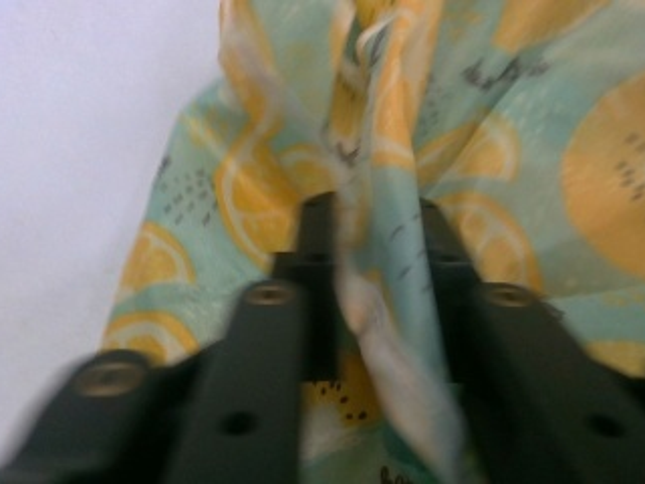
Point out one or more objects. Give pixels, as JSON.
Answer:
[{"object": "fruit-print cloth bag", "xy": [555, 172]}]

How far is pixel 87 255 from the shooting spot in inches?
4.88

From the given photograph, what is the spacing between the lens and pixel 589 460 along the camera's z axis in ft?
0.143

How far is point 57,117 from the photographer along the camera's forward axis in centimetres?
13.8

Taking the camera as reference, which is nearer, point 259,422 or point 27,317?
point 259,422

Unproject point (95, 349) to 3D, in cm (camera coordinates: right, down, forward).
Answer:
(-5.9, 2.8, 11.6)

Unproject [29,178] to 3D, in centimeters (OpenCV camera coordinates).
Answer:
(-8.7, -1.9, 13.2)

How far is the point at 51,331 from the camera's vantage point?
0.117 m

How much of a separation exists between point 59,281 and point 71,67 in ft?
0.236

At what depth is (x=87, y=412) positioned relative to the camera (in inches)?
2.21

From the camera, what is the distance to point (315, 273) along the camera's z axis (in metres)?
0.079

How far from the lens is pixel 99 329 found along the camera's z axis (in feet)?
0.385

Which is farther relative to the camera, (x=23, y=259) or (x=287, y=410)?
(x=23, y=259)

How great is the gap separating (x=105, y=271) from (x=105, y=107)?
0.054 metres

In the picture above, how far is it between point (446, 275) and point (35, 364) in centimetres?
10.7

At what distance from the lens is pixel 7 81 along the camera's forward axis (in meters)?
0.143

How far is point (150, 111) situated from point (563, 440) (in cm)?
13.7

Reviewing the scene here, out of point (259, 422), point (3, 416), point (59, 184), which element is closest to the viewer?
point (259, 422)
